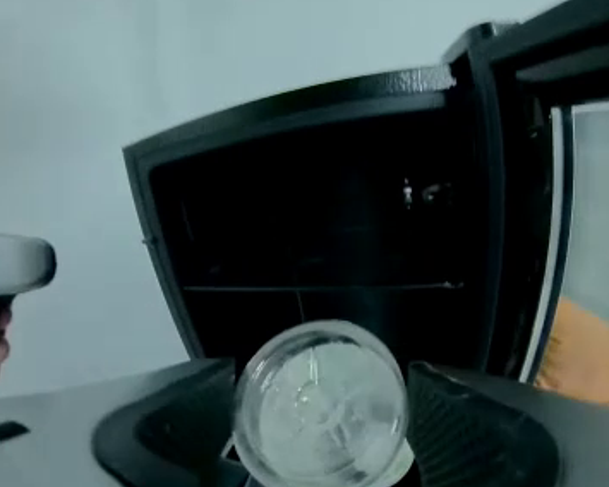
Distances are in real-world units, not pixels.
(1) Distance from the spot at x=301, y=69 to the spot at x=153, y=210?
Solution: Somewhere around 42.8 centimeters.
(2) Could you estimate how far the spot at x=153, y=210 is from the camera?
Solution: 27.4 centimeters.
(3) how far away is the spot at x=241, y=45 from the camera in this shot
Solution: Its depth is about 50.1 centimeters.
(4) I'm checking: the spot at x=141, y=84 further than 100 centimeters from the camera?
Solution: no
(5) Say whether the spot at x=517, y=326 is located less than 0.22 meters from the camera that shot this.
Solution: yes
